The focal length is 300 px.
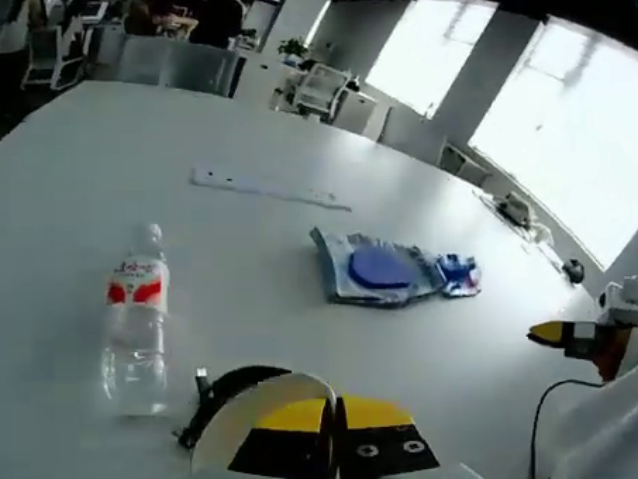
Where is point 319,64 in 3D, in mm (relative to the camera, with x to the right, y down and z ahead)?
(-22, -1914, 2842)

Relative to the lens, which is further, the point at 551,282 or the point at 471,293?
the point at 551,282

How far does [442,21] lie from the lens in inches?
113.94

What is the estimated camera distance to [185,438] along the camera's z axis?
0.505ft

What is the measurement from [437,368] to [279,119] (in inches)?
32.41

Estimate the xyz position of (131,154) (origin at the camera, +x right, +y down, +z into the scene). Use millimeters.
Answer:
(-319, -151, 421)

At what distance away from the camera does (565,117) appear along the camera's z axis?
167.7 centimetres

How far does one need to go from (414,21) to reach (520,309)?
4474mm

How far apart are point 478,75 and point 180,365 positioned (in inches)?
132.64

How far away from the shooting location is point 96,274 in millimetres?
236

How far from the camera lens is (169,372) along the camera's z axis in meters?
0.201

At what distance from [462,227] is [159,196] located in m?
0.770

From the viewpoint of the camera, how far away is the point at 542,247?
1284 mm

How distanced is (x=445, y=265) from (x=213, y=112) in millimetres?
687

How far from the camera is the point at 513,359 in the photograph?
0.392 meters

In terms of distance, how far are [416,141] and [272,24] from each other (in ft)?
15.962

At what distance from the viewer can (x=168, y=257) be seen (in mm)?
295

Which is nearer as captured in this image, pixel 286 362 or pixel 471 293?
pixel 286 362

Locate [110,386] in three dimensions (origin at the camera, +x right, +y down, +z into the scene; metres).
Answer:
(-0.151, 0.099, 0.153)

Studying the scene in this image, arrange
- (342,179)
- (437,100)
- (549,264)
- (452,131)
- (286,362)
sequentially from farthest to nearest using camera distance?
(437,100), (452,131), (549,264), (342,179), (286,362)

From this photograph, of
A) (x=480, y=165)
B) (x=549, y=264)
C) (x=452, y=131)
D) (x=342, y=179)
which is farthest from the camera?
(x=452, y=131)

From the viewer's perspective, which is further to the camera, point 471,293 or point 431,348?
point 471,293

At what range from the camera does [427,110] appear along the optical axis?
121.26 inches
